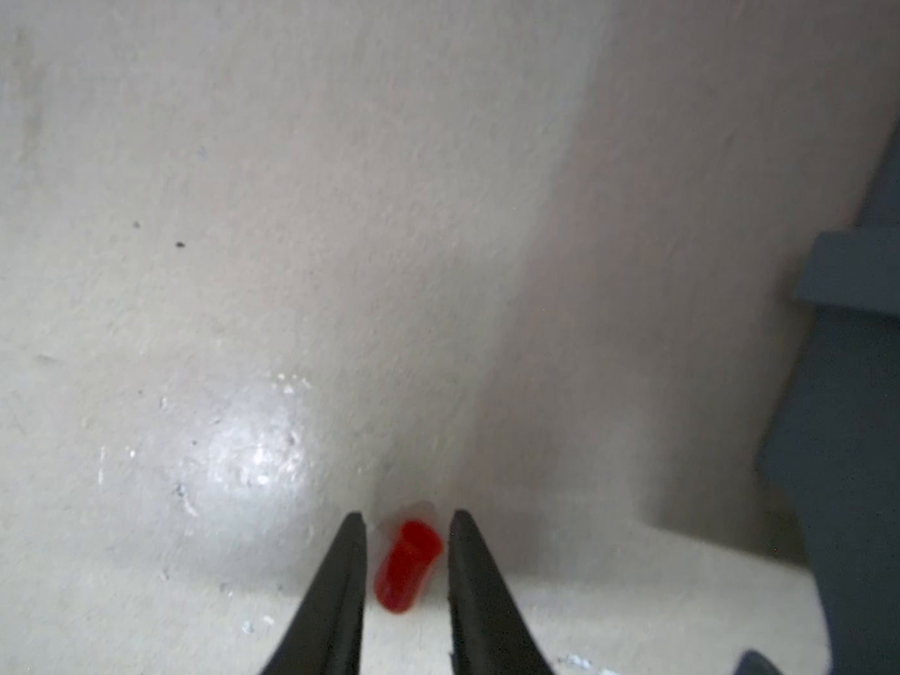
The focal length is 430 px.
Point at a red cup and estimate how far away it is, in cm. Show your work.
Location: (400, 579)
Opposite edges: (386, 608), (428, 525)
Apparent size = sqrt((428 - 386)**2 + (608 - 525)**2) = 93 px
Actual size ~ 2.2 cm
Distance = focal length * actual size / apparent size = 430 * 2.2 / 93 = 10.2 cm
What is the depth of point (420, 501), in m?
0.11
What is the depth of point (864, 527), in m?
0.08
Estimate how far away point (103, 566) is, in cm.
10.8
